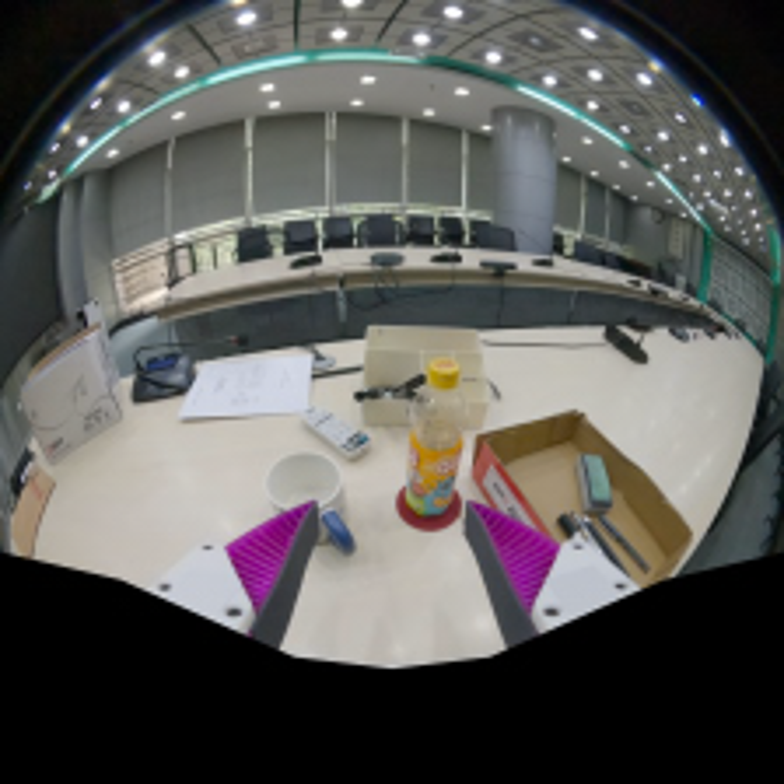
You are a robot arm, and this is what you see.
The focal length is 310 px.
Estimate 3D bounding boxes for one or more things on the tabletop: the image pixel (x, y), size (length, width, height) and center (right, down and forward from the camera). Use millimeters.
- white mug: [302, 477]; [141, 82, 74]; [-83, 139, 354] mm
- white remote control: [344, 439]; [137, 47, 25]; [-99, 70, 499] mm

